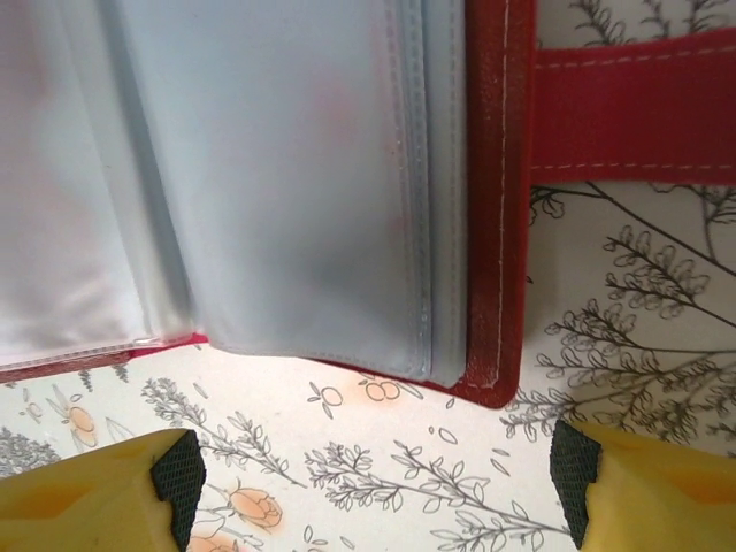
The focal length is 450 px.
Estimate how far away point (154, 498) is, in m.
0.07
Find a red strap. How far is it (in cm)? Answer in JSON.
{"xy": [635, 112], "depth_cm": 7.3}
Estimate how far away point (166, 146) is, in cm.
9.2
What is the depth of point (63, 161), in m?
0.10
